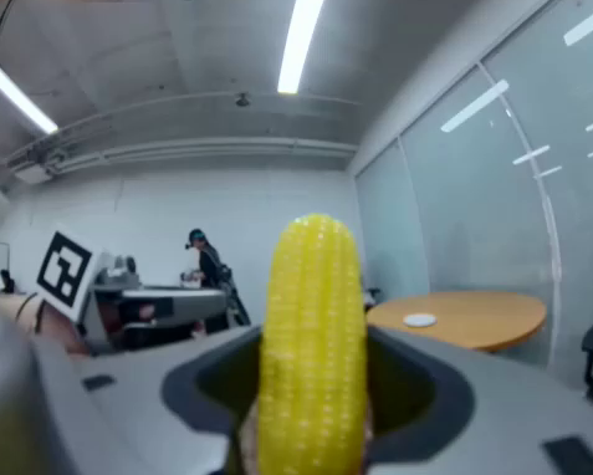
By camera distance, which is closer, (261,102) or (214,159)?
(261,102)

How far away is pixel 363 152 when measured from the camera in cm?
251.6

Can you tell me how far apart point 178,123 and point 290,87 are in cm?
197.5

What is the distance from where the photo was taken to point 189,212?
2621 mm

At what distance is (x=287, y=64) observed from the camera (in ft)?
4.502

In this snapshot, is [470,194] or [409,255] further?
[409,255]

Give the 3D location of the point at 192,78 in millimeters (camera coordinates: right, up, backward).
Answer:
(-1447, 2118, -1913)

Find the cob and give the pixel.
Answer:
[308,383]

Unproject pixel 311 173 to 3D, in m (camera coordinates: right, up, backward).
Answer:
(0.238, 1.061, -2.992)

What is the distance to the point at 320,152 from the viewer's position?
2665 millimetres

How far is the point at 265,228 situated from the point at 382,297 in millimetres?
1938

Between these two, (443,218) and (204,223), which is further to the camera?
(204,223)

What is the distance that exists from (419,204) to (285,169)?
6.815ft

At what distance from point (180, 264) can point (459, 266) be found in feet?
10.745

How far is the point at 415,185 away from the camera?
5.420 ft

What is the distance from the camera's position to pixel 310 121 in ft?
9.517

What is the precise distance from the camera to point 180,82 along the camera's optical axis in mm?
1922

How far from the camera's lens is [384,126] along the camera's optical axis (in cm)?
197.5
